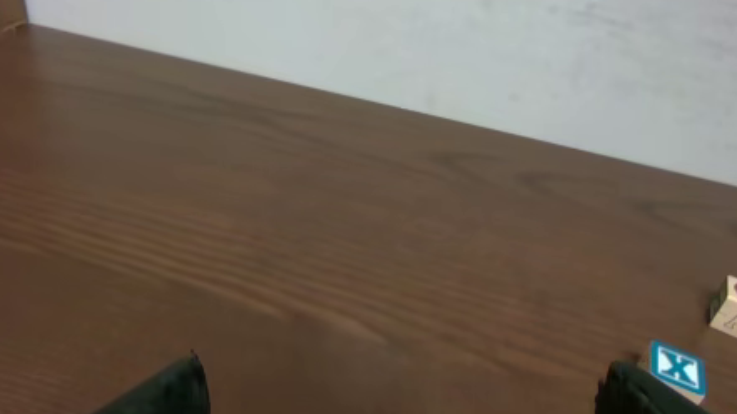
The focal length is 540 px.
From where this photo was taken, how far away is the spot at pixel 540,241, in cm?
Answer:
It's about 43.3 cm away.
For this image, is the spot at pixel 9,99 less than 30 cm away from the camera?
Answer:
Nope
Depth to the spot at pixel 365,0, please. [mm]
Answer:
I'd estimate 566 mm.
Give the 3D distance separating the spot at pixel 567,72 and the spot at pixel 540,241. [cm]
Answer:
It's about 21.7 cm.
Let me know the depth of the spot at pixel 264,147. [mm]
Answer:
Close to 499 mm.
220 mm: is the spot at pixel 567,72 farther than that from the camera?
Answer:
Yep
